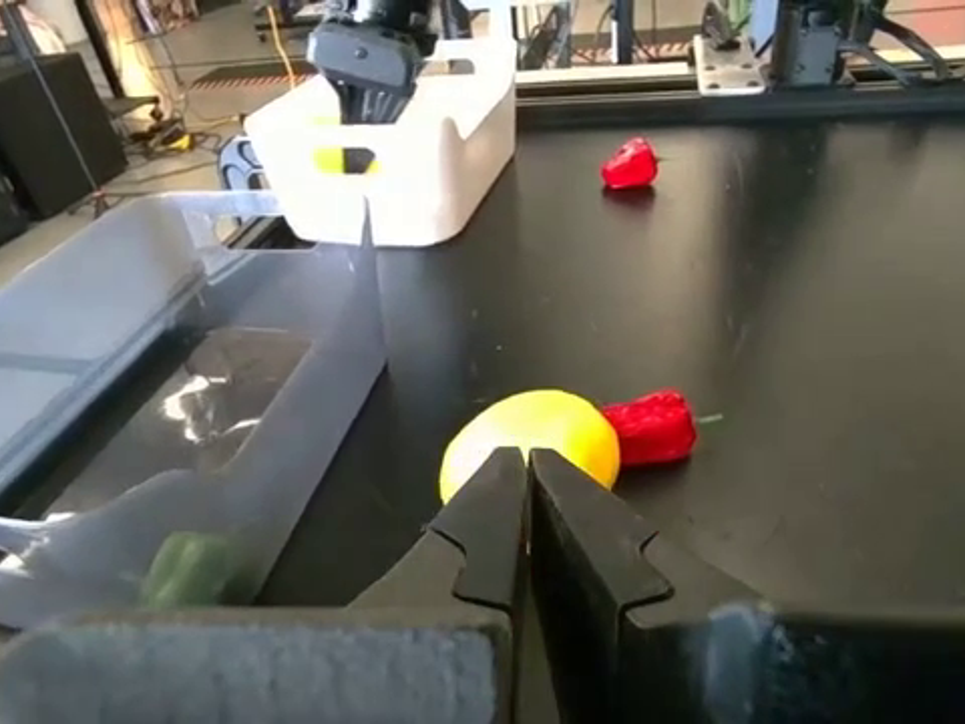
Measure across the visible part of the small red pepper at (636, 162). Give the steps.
Physical span ≈ 3.3 cm
Edge pixels: (606, 162), (656, 162)
Span in the image = 656 - 606 = 50 px
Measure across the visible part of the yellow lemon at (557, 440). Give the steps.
Physical span ≈ 5.7 cm
Edge pixels: (448, 450), (616, 435)
Span in the image = √((616 - 448)² + (450 - 435)²) = 169 px
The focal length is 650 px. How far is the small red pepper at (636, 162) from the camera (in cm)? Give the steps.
Depth = focal length × physical span / span in the image = 650 × 3.3 / 50 = 42.9 cm
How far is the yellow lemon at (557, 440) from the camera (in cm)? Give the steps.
Depth = focal length × physical span / span in the image = 650 × 5.7 / 169 = 21.9 cm
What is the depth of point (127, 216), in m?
0.311
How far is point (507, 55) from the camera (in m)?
0.485
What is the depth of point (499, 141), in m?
0.467
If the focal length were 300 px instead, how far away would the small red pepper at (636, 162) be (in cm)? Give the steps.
Depth = focal length × physical span / span in the image = 300 × 3.3 / 50 = 19.8 cm
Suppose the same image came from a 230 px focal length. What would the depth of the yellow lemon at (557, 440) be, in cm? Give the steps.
Depth = focal length × physical span / span in the image = 230 × 5.7 / 169 = 7.8 cm
